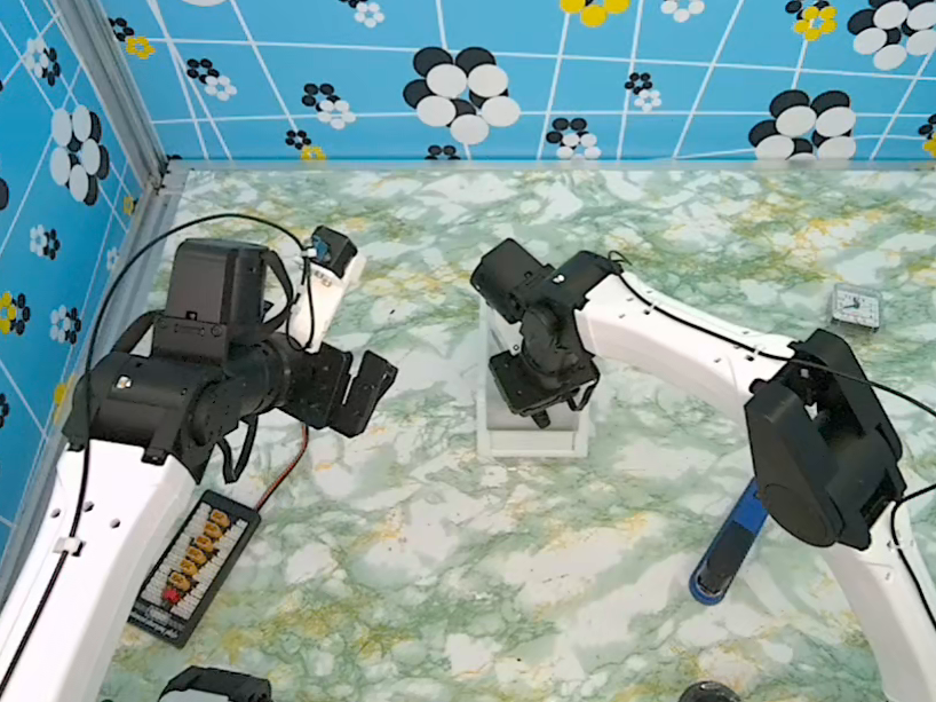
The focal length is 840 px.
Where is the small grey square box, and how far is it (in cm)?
(858, 305), 104.1 cm
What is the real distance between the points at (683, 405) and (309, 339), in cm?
51.9
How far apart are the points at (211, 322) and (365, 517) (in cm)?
43.3
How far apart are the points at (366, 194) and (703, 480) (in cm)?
59.4
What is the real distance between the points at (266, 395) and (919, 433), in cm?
74.0
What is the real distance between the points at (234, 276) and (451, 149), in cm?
71.6
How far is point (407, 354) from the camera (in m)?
1.03
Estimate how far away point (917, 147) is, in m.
1.23
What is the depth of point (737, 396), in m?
0.59
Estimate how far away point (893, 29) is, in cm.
109.4
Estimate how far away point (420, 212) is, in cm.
117.8
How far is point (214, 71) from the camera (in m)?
1.14
